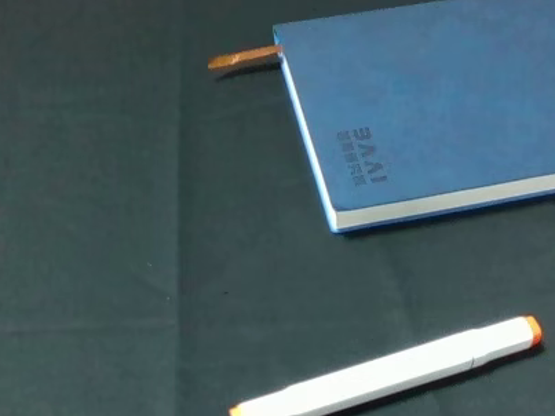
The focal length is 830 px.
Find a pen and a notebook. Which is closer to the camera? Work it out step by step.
Pen: at (384, 379), depth ≈ 37.5 cm
Notebook: at (485, 99), depth ≈ 46.8 cm
Comparison: 37.5 < 46.8
Answer: pen
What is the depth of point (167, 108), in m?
0.501
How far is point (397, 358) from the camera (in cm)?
38.2
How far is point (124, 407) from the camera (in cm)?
38.5
